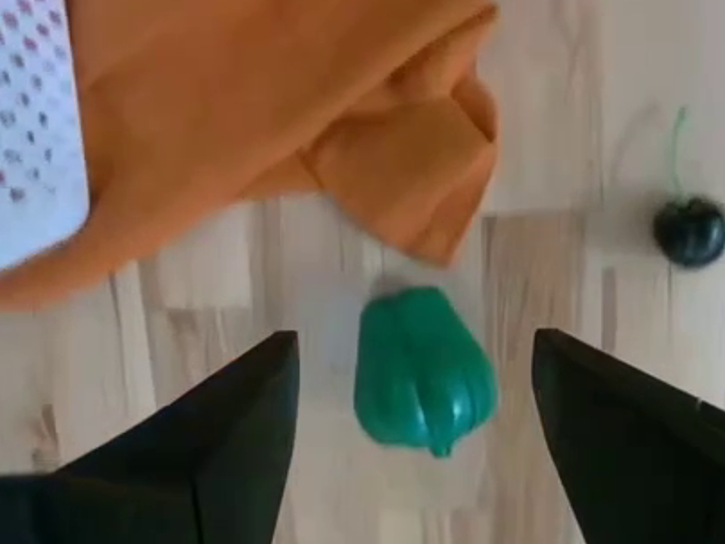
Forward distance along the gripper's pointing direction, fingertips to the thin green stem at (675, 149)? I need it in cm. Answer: 11.1 centimeters
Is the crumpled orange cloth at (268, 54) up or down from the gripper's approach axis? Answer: up
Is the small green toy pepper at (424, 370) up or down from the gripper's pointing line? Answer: down
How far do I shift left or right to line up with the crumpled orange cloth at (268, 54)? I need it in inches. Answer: 1.8 inches to the left
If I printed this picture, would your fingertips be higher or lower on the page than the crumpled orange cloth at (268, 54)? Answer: lower
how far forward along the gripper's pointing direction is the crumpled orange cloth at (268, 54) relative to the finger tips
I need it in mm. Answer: 112 millimeters
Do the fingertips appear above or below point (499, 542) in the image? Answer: above
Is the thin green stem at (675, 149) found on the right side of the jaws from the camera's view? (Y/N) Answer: Y
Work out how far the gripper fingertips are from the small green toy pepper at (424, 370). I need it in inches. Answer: 3.1 inches
